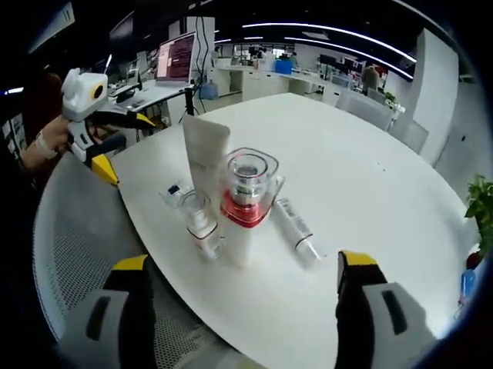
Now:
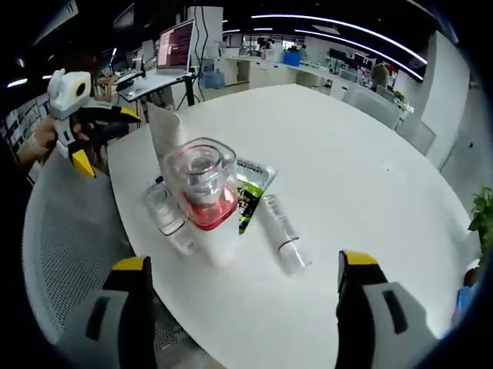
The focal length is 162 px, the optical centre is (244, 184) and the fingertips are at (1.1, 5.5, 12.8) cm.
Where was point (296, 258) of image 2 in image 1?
[311, 252]
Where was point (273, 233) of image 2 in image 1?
[289, 232]
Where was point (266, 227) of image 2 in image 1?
[282, 227]
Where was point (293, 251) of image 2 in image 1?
[308, 247]
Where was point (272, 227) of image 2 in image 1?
[287, 227]
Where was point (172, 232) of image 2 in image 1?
[205, 236]
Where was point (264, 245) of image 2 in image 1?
[281, 244]
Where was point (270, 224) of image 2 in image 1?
[286, 225]
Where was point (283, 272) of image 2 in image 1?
[301, 266]
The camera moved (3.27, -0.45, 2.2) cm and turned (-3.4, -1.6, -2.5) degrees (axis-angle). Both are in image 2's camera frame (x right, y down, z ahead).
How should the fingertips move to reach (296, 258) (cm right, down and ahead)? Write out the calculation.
Match in image 1: (311, 252)
Lens distortion: too large to triangulate
Estimated depth ~ 18.3 cm
Right of the camera ~ 6.5 cm
Down from the camera ~ 9.5 cm
Offset = (right, down, depth) - fingertips = (6.5, 9.5, 18.3) - (1.1, 5.5, 12.8) = (5.4, 4.0, 5.5) cm
Between the fingers? no
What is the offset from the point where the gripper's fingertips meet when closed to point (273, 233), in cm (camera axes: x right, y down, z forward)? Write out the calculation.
Match in image 1: (289, 232)
Lens distortion: too large to triangulate
Estimated depth ~ 21.5 cm
Right of the camera ~ 3.9 cm
Down from the camera ~ 6.8 cm
Offset = (right, down, depth) - fingertips = (3.9, 6.8, 21.5) - (1.1, 5.5, 12.8) = (2.8, 1.3, 8.7) cm
Between the fingers? no
